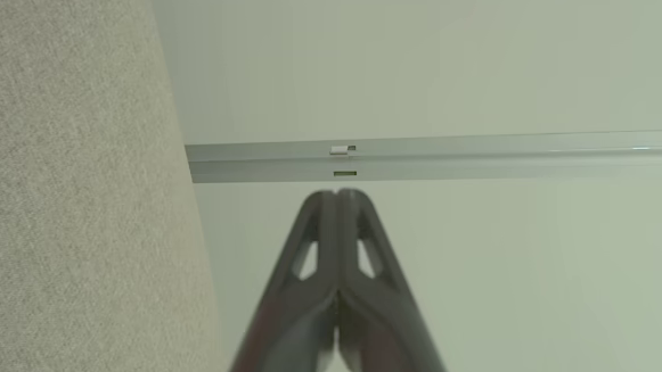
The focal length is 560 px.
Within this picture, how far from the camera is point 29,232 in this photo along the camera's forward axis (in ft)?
0.763

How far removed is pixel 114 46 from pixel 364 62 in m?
0.458

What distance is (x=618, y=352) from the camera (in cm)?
104.7

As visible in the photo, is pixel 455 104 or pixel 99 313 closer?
pixel 99 313

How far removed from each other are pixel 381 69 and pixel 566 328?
2.000ft

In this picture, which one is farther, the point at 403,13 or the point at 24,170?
the point at 403,13

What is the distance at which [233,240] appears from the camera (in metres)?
0.917

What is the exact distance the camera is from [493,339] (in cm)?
103.3

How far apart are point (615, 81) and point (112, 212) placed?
686mm

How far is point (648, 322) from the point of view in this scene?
100.4cm

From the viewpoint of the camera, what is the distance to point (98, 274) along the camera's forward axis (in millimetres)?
291

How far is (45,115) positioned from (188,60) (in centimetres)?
51.5

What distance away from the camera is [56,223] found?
253 millimetres

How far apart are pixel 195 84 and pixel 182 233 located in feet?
1.222

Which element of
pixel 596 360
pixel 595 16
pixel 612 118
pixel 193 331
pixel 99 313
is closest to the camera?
pixel 99 313

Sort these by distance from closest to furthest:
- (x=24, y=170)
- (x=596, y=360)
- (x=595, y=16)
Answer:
(x=24, y=170) < (x=595, y=16) < (x=596, y=360)

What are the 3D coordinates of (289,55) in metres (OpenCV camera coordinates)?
(-0.053, -0.174, 0.733)

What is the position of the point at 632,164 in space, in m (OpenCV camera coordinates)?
(0.440, -0.032, 0.815)

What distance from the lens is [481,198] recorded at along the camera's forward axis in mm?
859

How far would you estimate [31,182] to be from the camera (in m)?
0.234

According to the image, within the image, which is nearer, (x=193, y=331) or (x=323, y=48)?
(x=193, y=331)

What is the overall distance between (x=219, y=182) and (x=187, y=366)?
0.455m

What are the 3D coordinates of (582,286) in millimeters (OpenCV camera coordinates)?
(429, 169, 957)
